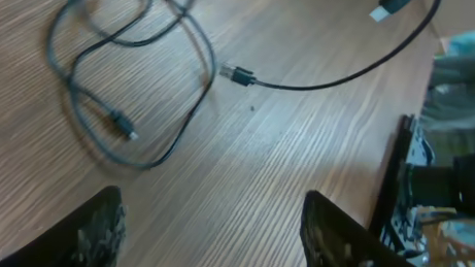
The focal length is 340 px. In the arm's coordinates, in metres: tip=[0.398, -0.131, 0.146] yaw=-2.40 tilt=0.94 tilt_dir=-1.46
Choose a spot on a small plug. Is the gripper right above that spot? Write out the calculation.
Small plug: at (238, 74)
Going straight down, the gripper lands at: (59, 184)
Offset right in the picture ≈ 0.161 m
Offset up in the picture ≈ 0.108 m
Picture right, in the arm's axes = (cos(yaw), sin(yaw)) = (cos(-2.40), sin(-2.40)) = (-0.737, -0.675)
Picture up, in the arm's axes = (-sin(yaw), cos(yaw)) = (0.675, -0.737)
Move = offset right × picture right + offset up × picture up = 0.161 × (-0.737, -0.675) + 0.108 × (0.675, -0.737) = (-0.046, -0.188) m
Goal = tip + move = (0.398, -0.131) + (-0.046, -0.188) = (0.352, -0.319) m
Distance to move = √((-0.046)² + (-0.188)²) = 0.194 m
Lined up (within 0.02 m)? 0.194 ≥ 0.02, so no
